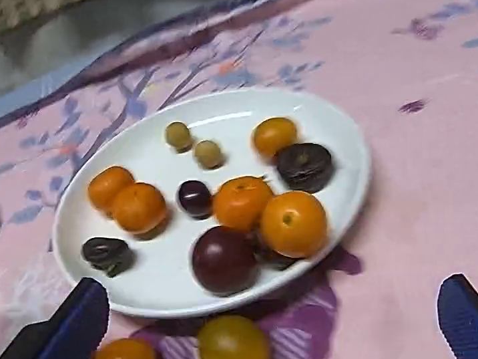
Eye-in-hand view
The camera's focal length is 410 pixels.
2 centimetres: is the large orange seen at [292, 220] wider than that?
Yep.
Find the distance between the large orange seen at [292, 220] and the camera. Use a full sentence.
The picture puts the large orange seen at [292, 220] at a depth of 21.9 centimetres.
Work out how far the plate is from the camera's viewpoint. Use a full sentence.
Relative to the camera, the plate sits at a depth of 26.5 centimetres.
